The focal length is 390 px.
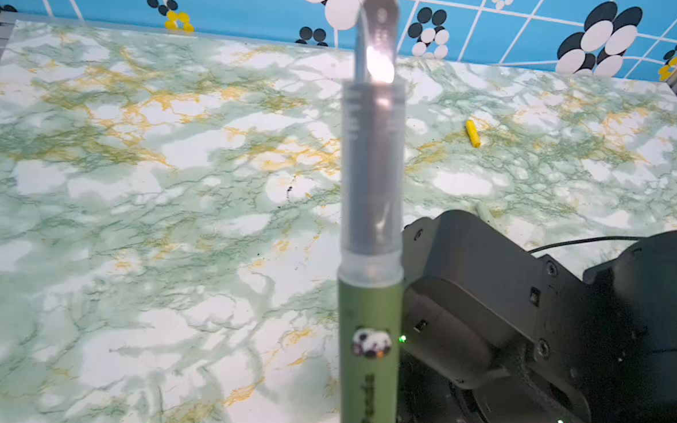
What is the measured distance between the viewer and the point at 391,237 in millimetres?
62

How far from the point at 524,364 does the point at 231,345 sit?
27.4 centimetres

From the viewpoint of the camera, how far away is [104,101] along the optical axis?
47.9cm

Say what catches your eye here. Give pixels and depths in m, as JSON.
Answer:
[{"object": "dark green pen", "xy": [370, 346], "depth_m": 0.066}]

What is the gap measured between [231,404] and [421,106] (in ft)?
1.463

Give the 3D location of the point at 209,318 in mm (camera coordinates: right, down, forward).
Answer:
(-117, 93, 361)

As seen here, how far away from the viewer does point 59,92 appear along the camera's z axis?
475mm

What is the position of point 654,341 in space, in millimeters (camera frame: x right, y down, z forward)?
(110, 42, 124)

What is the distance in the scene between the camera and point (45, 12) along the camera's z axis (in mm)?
564

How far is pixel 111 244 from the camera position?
1.266ft

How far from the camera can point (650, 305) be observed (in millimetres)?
133

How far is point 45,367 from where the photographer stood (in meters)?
0.321

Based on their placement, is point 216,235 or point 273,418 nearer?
point 273,418

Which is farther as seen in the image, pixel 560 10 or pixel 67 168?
pixel 560 10

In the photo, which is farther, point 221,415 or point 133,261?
point 133,261

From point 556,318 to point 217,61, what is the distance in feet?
1.729

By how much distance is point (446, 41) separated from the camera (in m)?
0.666

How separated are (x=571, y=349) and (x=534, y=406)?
0.117 ft
